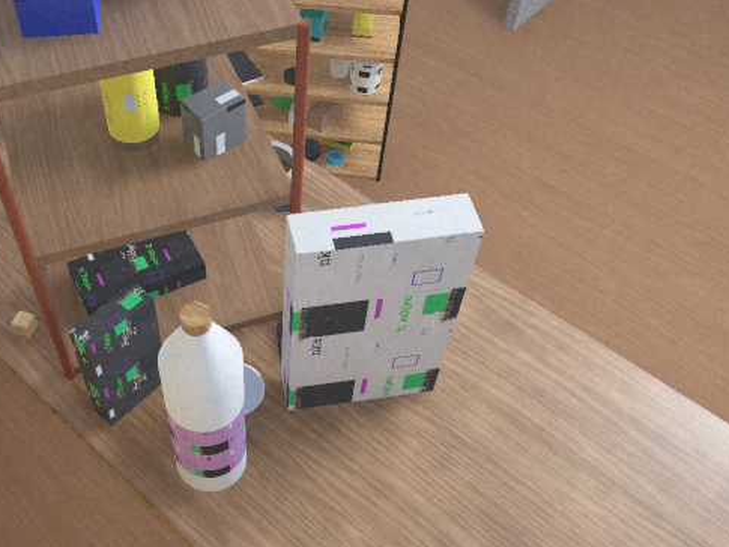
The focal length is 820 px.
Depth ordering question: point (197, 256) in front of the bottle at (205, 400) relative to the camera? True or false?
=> false
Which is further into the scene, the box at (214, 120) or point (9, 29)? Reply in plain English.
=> It would be the box at (214, 120).
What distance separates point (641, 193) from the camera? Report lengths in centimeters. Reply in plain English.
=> It's about 270.2 cm away.
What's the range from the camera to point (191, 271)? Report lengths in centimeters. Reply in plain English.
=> 112.9 cm or so.
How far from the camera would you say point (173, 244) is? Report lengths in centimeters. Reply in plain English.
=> It's 114.8 cm away.
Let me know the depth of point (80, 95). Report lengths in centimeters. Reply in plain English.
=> 103.7 cm from the camera.
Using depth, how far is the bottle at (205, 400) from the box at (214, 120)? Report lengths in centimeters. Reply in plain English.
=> I'd say 33.5 cm.
